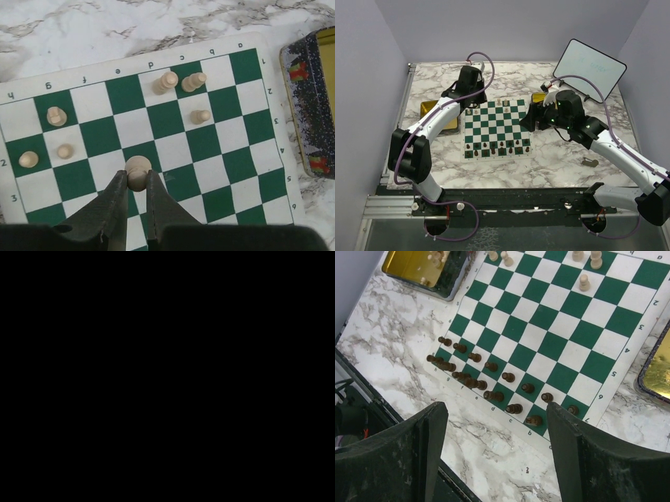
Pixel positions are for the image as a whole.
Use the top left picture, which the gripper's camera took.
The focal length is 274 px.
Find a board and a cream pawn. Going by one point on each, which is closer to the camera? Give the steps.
Board: pixel (100, 135), depth ≈ 29.0 cm
Cream pawn: pixel (137, 167), depth ≈ 15.6 cm
Depths: 15.6 < 29.0
Answer: cream pawn
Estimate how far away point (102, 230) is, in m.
0.07
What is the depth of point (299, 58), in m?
0.31
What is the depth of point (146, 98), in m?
0.30
